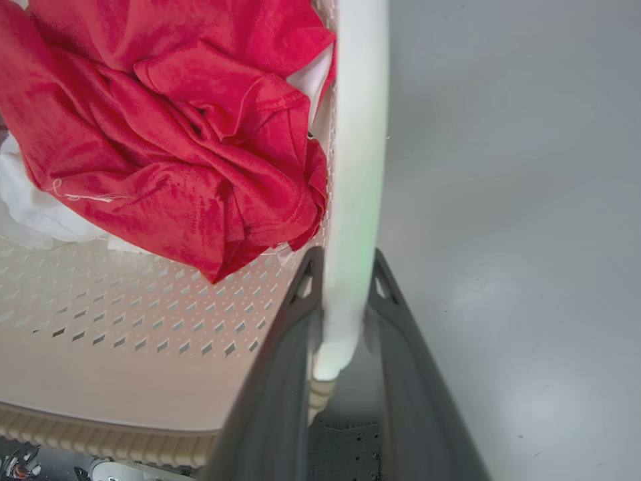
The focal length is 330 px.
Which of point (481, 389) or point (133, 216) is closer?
point (133, 216)

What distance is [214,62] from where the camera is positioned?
17.2cm

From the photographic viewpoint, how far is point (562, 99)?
0.903 ft

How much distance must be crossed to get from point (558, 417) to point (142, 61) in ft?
1.795

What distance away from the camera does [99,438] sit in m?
0.133

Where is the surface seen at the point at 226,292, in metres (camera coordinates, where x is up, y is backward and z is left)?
(-0.034, -0.221, 0.062)

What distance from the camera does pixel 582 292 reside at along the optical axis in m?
0.331

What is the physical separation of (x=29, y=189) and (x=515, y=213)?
0.391 meters

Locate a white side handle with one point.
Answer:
[356, 134]

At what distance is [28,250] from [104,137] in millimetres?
113

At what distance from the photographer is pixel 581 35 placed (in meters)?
0.255

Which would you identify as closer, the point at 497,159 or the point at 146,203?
the point at 146,203

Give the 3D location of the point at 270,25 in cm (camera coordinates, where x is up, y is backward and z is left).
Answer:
(11.1, -16.8, 2.6)

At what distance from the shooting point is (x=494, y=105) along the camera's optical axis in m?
0.288

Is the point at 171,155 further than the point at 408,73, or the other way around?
the point at 408,73

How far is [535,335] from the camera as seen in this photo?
359 millimetres

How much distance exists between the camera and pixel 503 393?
0.393m

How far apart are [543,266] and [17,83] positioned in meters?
0.434
